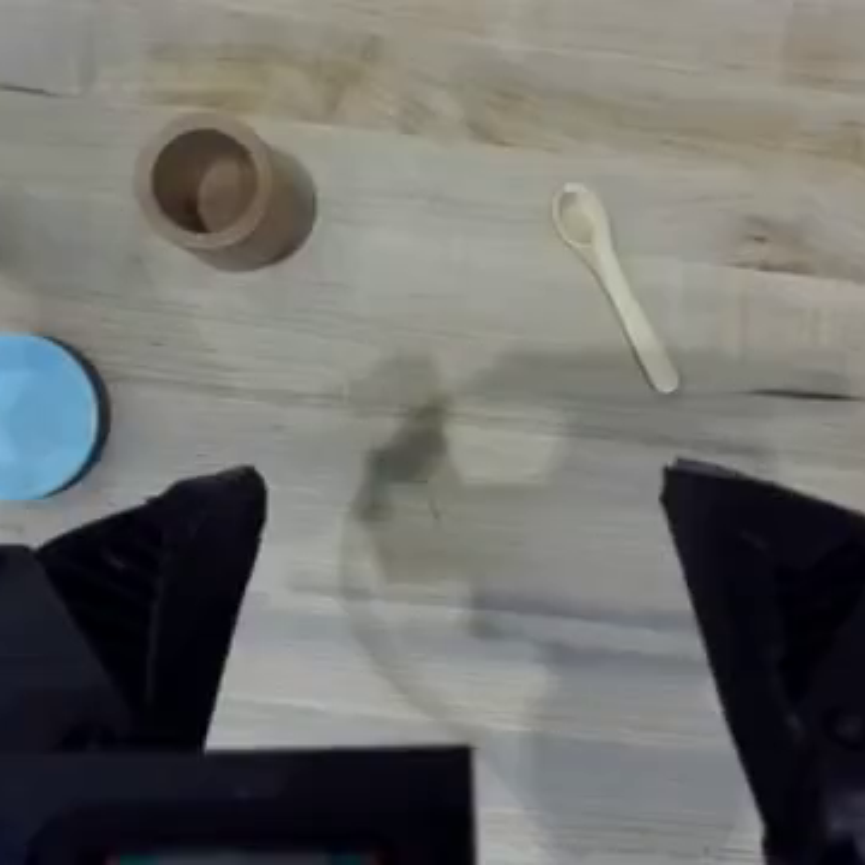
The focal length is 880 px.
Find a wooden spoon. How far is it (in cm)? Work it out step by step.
Pixel: (616, 287)
Opposite edges: (563, 185), (667, 393)
Span in the image = √((667 - 563)² + (393 - 185)²) = 233 px
Actual span ≈ 11.3 cm
Depth = focal length × actual span / span in the image = 880 × 11.3 / 233 = 42.7 cm
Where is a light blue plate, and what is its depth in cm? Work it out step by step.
Pixel: (18, 416)
Opposite edges: (18, 332), (18, 498)
Span in the image = 498 - 332 = 166 px
Actual span ≈ 7.8 cm
Depth = focal length × actual span / span in the image = 880 × 7.8 / 166 = 41.3 cm
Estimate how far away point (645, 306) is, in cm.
42.9
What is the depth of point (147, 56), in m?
0.422
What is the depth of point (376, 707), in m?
0.428
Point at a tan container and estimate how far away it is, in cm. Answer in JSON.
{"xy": [212, 183], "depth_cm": 41.0}
